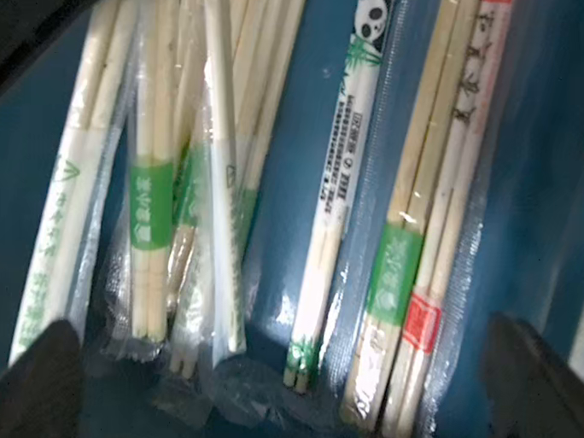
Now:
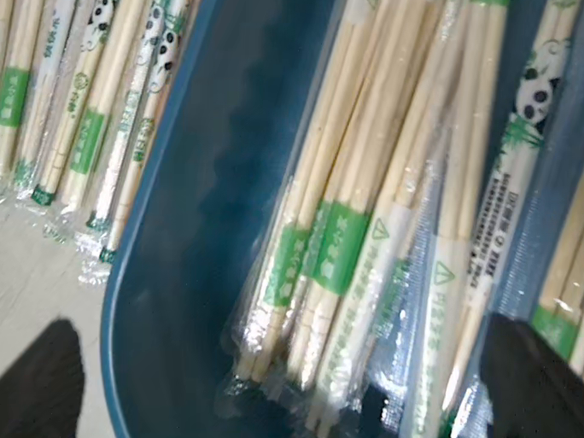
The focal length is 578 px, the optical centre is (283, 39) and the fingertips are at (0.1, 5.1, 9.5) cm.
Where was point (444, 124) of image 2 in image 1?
[279, 47]
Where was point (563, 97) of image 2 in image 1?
[396, 12]
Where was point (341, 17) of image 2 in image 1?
out of view
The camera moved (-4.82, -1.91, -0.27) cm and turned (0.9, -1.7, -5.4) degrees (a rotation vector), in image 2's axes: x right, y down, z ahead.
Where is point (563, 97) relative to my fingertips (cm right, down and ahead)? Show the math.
Match in image 1: (396, 12)
Lens distortion: small
Corrected for the turn = (396, 12) rotated by (-0.9, 1.7, 5.4) degrees = (415, 33)
Disparity in x = 415 - 563 = -148 px
Pixels from centre = 415 - 283 = 132 px
Depth = (focal length * move right - pixels from centre * move ahead) / disparity = (578 * (-4.82) - 132 * (-0.27)) / (-148) = (-2785.96 - (-35.64)) / (-148) = -2750.32 / (-148) = 18.6 cm
Right of the camera = (x - centre x) * depth / focal length = (563 - 283) * 18.6 / 578 = 9.0 cm
Down from the camera = (y - centre y) * depth / focal length = (97 - 39) * 18.6 / 578 = 1.9 cm
From the fingertips = (right, down, depth) - fingertips = (9.0, 1.9, 18.6) - (0.1, 5.1, 9.5) = (8.9, -3.2, 9.1) cm
Between the fingers? no
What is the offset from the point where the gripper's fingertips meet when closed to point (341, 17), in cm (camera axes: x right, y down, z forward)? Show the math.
Match in image 1: out of view, so can't triangulate
Depth: about 21.7 cm
Right of the camera = (x - centre x) * depth / focal length = (341 - 283) * 21.7 / 578 = 2.2 cm
Down from the camera = (y - centre y) * depth / focal length = (17 - 39) * 21.7 / 578 = -0.8 cm
From the fingertips = (right, down, depth) - fingertips = (2.2, -0.8, 21.7) - (0.1, 5.1, 9.5) = (2.1, -5.9, 12.2) cm
Between the fingers? no
